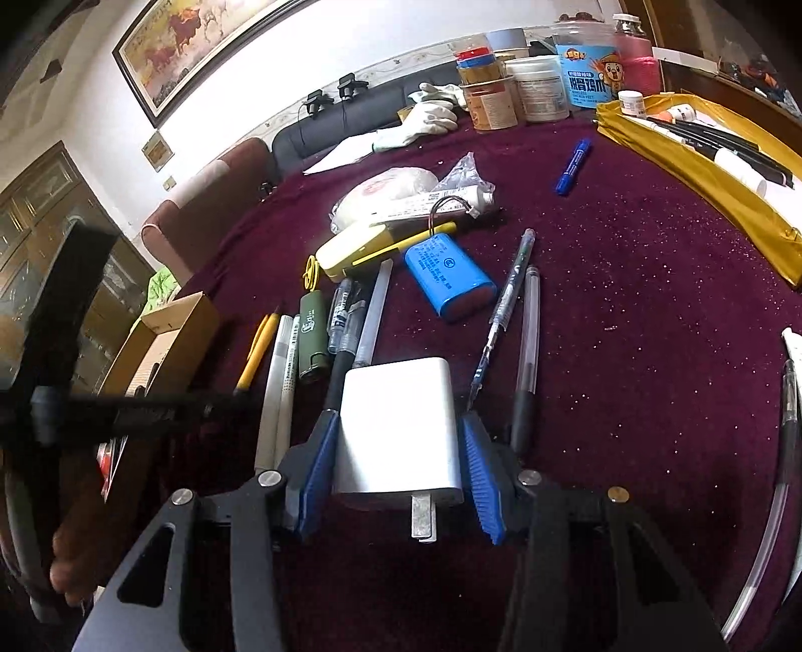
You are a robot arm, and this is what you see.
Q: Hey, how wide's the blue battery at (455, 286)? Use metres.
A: 0.034 m
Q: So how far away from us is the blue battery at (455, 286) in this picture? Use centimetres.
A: 16.5 cm
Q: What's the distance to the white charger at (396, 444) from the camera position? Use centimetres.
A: 10.2 cm
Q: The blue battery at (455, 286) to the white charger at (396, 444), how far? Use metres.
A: 0.096 m
